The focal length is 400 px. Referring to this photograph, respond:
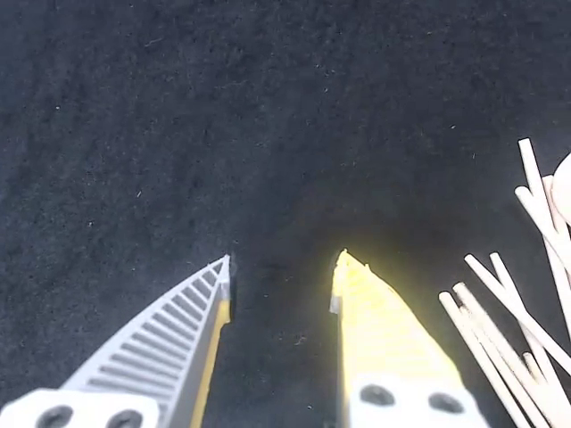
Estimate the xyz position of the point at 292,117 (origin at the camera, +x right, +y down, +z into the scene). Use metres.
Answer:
(0.008, -0.045, 0.197)

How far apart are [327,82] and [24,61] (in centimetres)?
14.4

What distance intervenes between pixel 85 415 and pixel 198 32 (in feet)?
0.571

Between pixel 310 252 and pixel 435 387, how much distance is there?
124 millimetres

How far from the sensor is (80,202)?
0.639 feet

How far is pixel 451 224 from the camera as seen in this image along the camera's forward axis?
203 millimetres

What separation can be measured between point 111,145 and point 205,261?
71mm

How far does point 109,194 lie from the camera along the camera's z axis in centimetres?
19.5

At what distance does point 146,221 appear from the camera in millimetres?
196

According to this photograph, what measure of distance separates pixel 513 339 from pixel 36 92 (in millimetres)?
263

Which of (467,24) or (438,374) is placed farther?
(467,24)

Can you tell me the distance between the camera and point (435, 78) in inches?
7.88

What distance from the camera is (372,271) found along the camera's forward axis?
20.2 centimetres

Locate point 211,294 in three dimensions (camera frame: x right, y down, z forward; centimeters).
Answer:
(-1.7, 2.4, 11.1)

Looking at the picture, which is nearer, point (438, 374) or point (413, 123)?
point (438, 374)

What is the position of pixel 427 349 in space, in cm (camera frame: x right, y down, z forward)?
(3.3, 3.1, 8.9)

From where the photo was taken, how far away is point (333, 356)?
20.2 centimetres

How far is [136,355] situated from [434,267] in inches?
6.28

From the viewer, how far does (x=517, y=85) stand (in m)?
0.202

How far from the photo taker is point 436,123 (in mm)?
201
